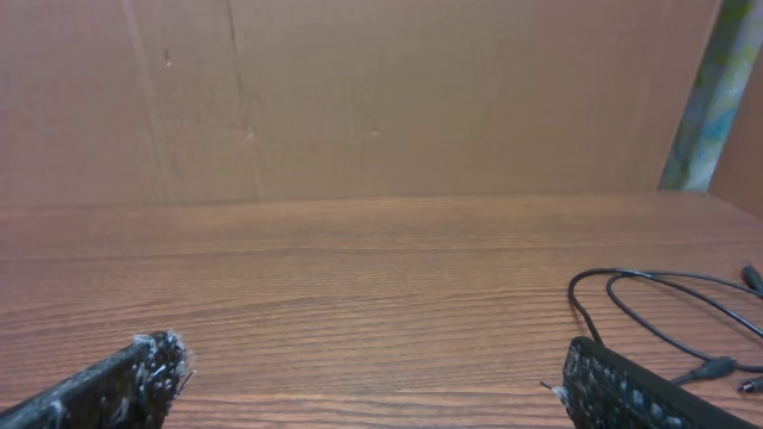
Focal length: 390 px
The gripper is lined up with the small plug at pixel (717,368) once it moves 26.8 cm to the right and 16.8 cm down.
Ignoring sideways offset, the small plug at pixel (717,368) is ahead of the fingertips along the tool axis by 15.5 cm.
